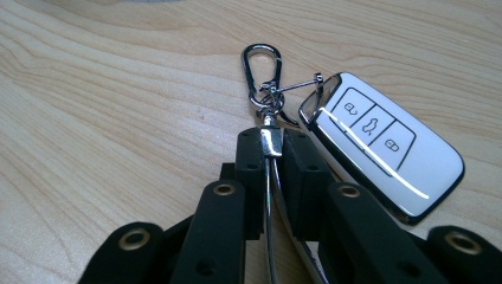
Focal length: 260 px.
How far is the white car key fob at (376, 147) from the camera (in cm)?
10.1
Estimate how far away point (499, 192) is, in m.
0.108
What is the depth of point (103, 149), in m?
0.118
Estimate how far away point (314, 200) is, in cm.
7.5
